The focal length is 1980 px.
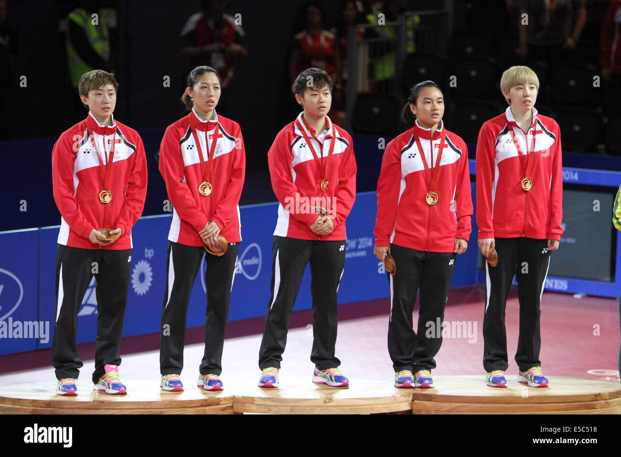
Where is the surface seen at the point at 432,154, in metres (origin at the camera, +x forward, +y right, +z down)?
(12.80, 0.79, -0.48)

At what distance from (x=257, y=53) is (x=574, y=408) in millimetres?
18060

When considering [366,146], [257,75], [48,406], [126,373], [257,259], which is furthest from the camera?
[257,75]

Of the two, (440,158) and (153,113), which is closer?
(440,158)

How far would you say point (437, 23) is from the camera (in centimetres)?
2836

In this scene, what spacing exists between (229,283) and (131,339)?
16.7ft

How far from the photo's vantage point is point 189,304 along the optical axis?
18.2 metres

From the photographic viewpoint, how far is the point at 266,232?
1906 centimetres

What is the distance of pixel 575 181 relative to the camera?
20.9m

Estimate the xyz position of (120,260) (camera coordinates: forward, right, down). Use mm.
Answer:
(12312, -1186, 201)

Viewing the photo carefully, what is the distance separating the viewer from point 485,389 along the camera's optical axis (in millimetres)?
12945

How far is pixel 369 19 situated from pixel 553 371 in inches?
550

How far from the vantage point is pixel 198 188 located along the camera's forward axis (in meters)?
12.5

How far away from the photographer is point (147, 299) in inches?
696

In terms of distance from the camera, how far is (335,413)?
12266 mm

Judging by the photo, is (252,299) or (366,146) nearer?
(252,299)

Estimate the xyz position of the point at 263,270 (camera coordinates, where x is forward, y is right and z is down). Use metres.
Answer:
(19.02, -0.45, 0.41)

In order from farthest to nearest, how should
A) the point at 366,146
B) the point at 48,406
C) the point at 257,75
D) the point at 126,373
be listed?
the point at 257,75, the point at 366,146, the point at 126,373, the point at 48,406

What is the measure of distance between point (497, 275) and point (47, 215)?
9787mm

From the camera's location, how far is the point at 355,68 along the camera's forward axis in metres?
27.1

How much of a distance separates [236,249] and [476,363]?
15.2 ft

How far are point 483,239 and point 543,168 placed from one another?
626 millimetres
